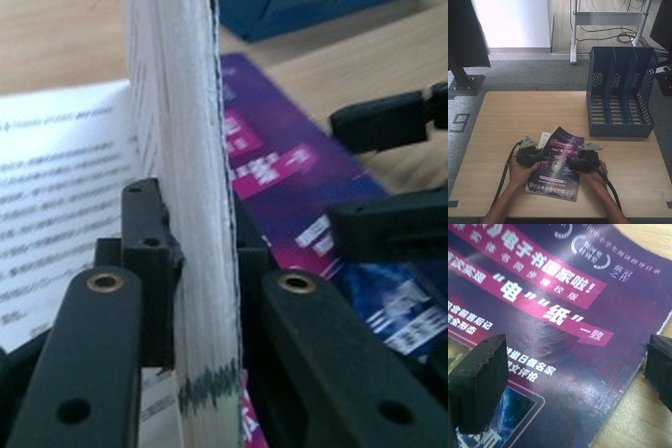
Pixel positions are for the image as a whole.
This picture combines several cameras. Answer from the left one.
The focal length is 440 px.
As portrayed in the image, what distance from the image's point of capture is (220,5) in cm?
26.5

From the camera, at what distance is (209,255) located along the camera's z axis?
3.01 inches

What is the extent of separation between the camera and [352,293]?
0.160 metres

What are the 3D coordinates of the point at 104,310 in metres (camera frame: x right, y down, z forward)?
(-0.019, 0.013, 0.066)

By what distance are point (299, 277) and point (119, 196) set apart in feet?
0.319

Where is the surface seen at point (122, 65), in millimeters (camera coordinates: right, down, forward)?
(-50, -78, 210)

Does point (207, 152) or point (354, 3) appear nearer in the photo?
point (207, 152)

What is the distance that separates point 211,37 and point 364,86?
22.9 centimetres

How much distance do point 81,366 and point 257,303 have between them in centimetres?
3.6

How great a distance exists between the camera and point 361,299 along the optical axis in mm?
161

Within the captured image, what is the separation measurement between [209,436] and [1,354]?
40mm

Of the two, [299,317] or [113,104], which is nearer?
[299,317]

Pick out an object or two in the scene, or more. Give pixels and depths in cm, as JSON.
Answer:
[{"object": "white printed sheet", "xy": [23, 202], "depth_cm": 14.3}]

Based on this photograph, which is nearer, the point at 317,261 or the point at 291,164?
the point at 317,261

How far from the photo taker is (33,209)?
0.469 feet

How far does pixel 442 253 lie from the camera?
15.0cm

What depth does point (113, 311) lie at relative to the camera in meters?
0.066

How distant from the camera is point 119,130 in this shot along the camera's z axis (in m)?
0.182
